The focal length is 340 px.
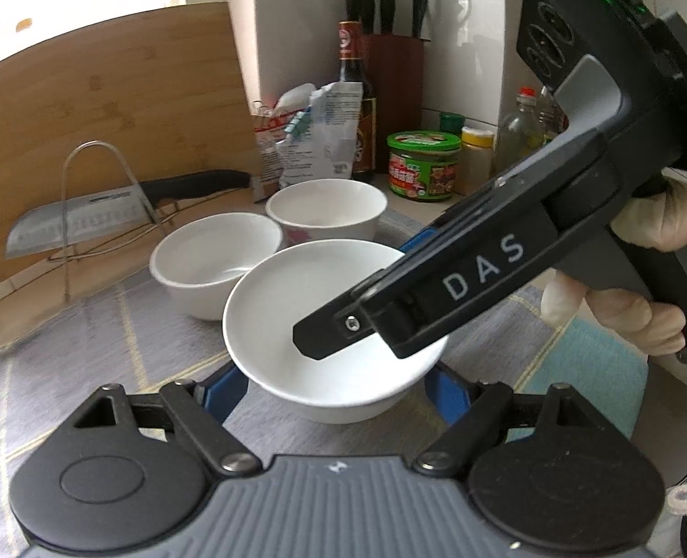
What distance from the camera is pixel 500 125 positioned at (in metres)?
0.431

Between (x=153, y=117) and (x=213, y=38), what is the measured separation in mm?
127

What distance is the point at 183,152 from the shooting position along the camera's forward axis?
327mm

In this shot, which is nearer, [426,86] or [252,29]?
[252,29]

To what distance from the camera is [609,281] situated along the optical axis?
3.88 inches

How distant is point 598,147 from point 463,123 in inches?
17.79

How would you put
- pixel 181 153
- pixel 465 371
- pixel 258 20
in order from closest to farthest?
pixel 465 371
pixel 181 153
pixel 258 20

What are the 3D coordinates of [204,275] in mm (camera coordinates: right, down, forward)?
(-128, -3, 292)

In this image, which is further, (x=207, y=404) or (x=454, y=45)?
(x=454, y=45)

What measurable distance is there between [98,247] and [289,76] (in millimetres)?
364

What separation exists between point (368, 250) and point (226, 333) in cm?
9.4

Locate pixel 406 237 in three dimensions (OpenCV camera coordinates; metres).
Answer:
(0.068, -0.044, 0.357)

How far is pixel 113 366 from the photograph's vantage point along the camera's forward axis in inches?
8.41

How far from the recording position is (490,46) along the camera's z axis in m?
0.369

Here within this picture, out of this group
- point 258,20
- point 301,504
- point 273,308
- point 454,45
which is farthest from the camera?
point 454,45

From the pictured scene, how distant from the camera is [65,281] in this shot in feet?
0.894

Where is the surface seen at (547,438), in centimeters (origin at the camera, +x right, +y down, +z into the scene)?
(4.7, 3.6, 6.0)

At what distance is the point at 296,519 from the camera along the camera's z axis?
4.5cm

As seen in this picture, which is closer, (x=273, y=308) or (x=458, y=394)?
(x=458, y=394)

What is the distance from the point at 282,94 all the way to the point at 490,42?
327 mm

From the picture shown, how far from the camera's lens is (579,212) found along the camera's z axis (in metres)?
0.066

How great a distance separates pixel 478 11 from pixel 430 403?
1.706 feet

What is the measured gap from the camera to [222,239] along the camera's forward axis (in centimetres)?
29.5
